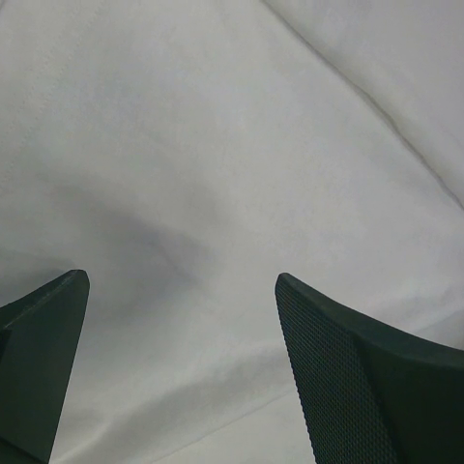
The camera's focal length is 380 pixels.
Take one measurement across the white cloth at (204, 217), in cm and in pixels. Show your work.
Real size ≈ 22.4 cm
Edges: (55, 445), (312, 54)
Apparent size = √((312 − 55)² + (445 − 54)²) = 468 px
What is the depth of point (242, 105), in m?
0.17
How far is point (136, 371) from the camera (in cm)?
18.9
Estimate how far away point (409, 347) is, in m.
0.08
